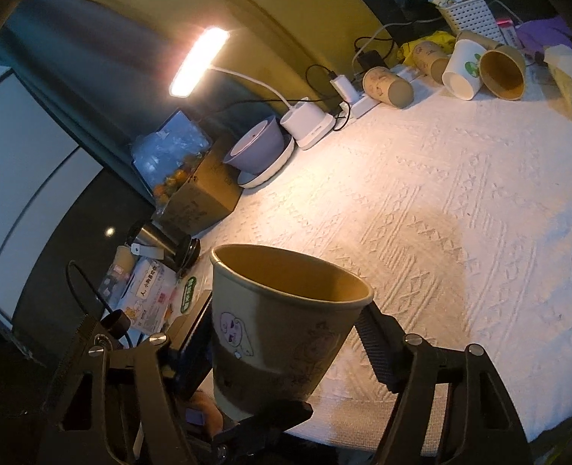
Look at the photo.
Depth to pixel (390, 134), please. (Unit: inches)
12.0 inches

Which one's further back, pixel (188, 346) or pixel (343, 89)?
pixel (343, 89)

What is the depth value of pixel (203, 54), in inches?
11.6 inches

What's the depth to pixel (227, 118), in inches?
22.9 inches

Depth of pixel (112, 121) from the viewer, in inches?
21.4 inches

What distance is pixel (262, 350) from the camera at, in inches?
3.0 inches

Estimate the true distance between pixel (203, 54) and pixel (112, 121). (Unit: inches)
19.7 inches

